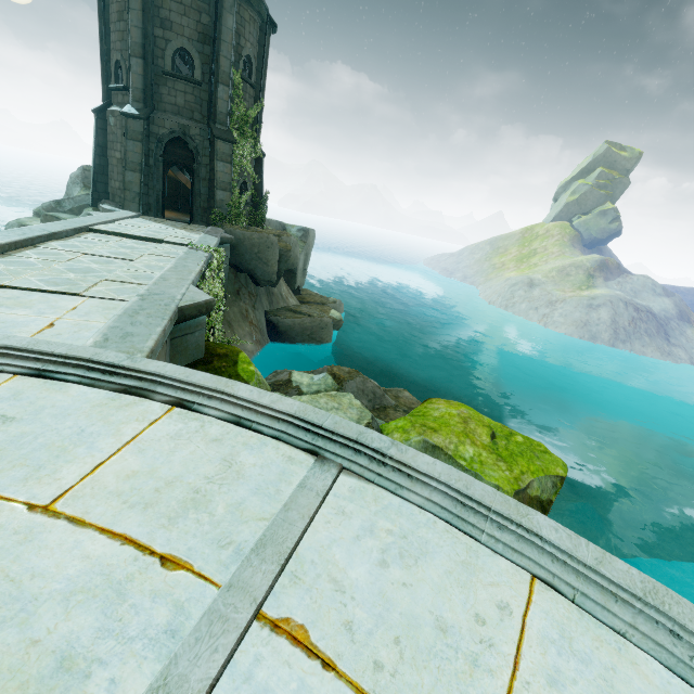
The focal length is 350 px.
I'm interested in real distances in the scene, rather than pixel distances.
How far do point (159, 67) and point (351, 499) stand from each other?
61.5 ft

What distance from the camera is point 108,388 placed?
3.29 m

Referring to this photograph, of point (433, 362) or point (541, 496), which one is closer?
point (541, 496)

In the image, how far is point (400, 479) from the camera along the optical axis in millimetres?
2865

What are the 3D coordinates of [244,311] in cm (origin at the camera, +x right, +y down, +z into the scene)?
(-498, -171, 1688)

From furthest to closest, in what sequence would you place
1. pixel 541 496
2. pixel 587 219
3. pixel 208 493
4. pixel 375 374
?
1. pixel 587 219
2. pixel 375 374
3. pixel 541 496
4. pixel 208 493

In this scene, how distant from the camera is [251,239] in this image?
15984 millimetres

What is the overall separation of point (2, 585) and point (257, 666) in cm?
132

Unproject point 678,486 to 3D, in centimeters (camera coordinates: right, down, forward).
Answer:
(2160, 909, 2262)

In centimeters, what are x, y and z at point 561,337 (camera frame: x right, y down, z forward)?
(2141, -92, 3469)

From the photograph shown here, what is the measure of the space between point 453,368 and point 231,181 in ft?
85.0

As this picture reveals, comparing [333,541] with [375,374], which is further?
[375,374]

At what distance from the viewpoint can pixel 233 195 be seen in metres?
16.5

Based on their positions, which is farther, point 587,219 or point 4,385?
point 587,219

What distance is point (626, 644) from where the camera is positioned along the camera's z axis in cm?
205

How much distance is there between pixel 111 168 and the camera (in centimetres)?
1614

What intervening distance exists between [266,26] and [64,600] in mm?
22219

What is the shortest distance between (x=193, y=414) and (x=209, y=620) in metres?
1.84

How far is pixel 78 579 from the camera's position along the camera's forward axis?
1795 millimetres

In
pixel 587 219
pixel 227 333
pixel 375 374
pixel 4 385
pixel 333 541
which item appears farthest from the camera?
pixel 587 219

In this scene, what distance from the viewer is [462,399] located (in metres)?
31.3

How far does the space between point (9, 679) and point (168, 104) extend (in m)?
18.7

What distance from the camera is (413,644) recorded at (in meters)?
1.83
